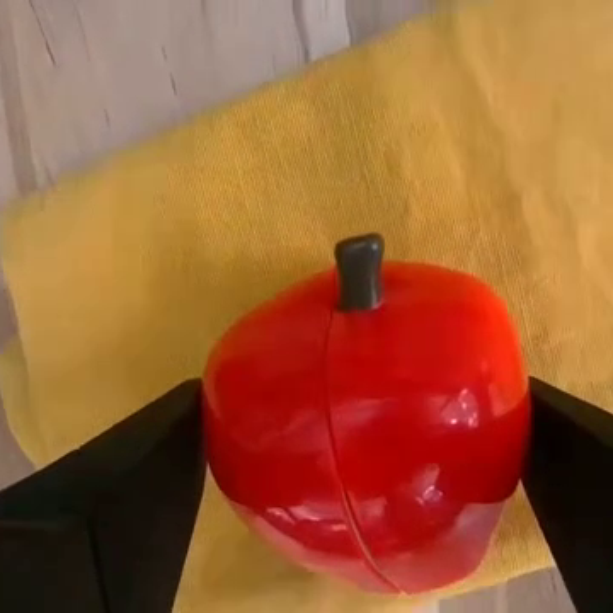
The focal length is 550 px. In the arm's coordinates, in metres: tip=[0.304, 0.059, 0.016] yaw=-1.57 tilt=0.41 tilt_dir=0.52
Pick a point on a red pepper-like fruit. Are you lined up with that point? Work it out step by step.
Red pepper-like fruit: pixel (368, 401)
Spot straight below the gripper: (367, 401)
Gap right in the image ≈ 0.003 m
Gap up in the image ≈ 0.006 m
Image right, in the arm's axes = (cos(yaw), sin(yaw)) = (cos(-1.57), sin(-1.57)) = (0.001, -1.000)
Image up, in the arm's axes = (-sin(yaw), cos(yaw)) = (1.000, 0.001)
Move = gap right × image right + gap up × image up = 0.003 × (0.001, -1.000) + 0.006 × (1.000, 0.001) = (0.006, -0.003) m
New position = tip + move = (0.304, 0.059) + (0.006, -0.003) = (0.310, 0.056) m
Length of the move = √(0.006² + (-0.003)²) = 0.007 m
Lined up (within 0.02 m)? 0.007 < 0.02, so yes
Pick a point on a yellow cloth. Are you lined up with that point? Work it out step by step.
Yellow cloth: pixel (584, 147)
Spot straight below the gripper: (367, 401)
Gap right in the image ≈ 0.043 m
Gap up in the image ≈ 0.052 m
Image right, in the arm's axes = (cos(yaw), sin(yaw)) = (cos(-1.57), sin(-1.57)) = (0.001, -1.000)
Image up, in the arm's axes = (-sin(yaw), cos(yaw)) = (1.000, 0.001)
Move = gap right × image right + gap up × image up = 0.043 × (0.001, -1.000) + 0.052 × (1.000, 0.001) = (0.052, -0.043) m
New position = tip + move = (0.304, 0.059) + (0.052, -0.043) = (0.356, 0.016) m
Length of the move = √(0.052² + (-0.043)²) = 0.067 m
Lined up (within 0.02 m)? 0.067 ≥ 0.02, so no
